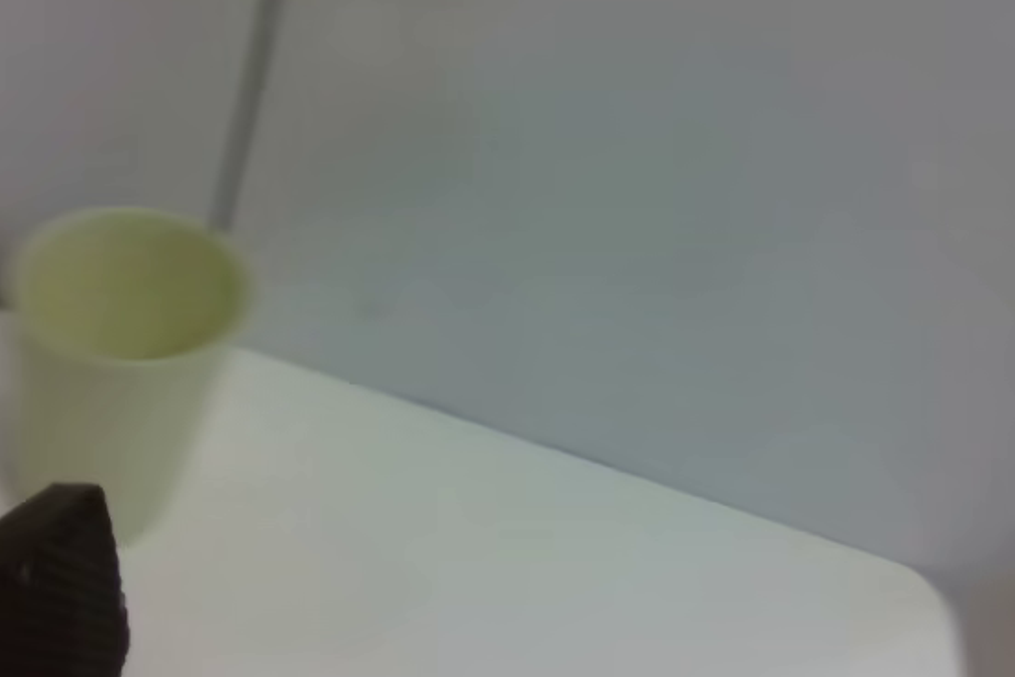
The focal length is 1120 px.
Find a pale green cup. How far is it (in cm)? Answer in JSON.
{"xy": [127, 297], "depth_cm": 38.4}
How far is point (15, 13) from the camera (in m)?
0.404
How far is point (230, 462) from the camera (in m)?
0.438
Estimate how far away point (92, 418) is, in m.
0.339
